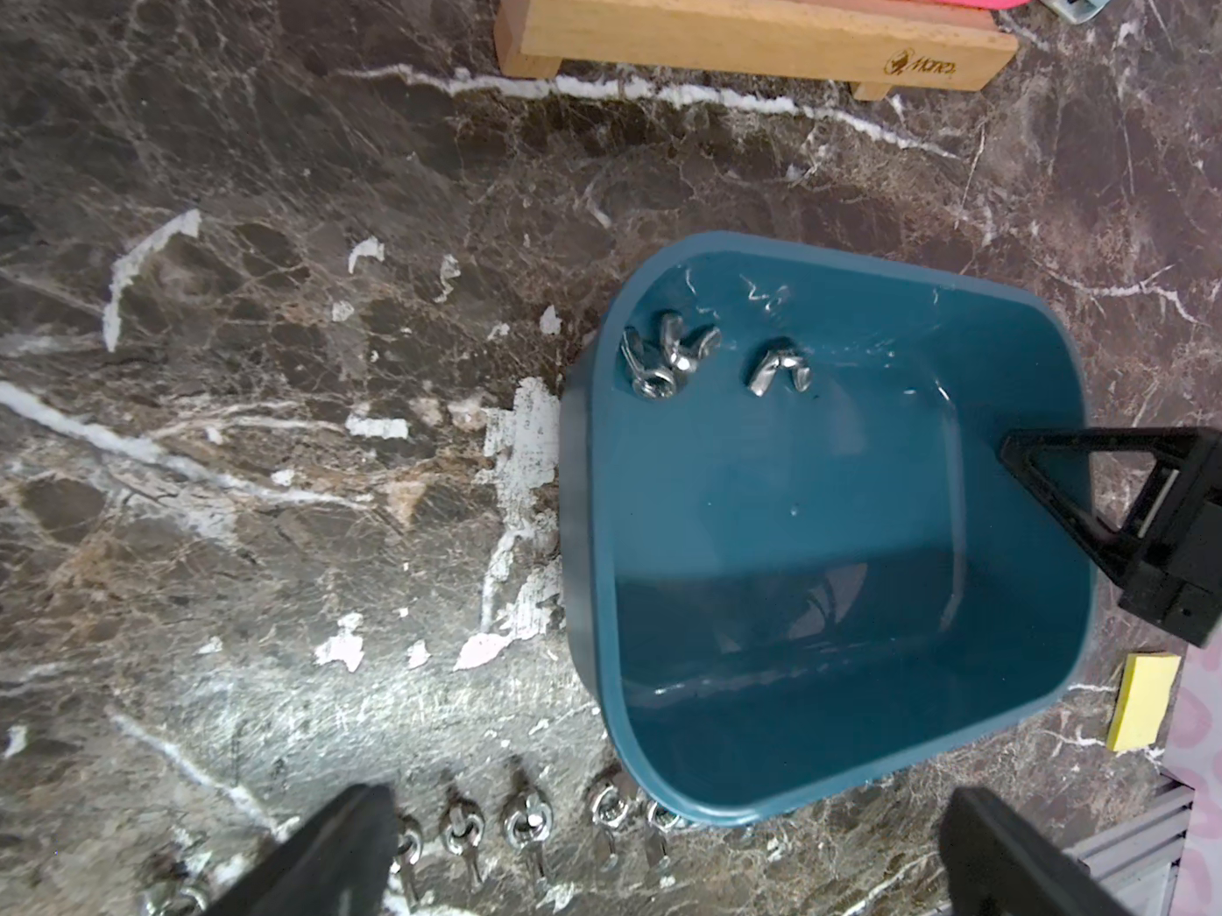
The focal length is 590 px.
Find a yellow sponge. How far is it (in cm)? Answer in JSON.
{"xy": [1141, 701], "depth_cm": 49.3}
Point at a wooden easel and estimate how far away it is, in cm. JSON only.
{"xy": [754, 32], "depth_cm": 17.3}
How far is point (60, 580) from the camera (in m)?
0.161
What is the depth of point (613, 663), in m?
0.143
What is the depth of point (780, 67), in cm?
19.0
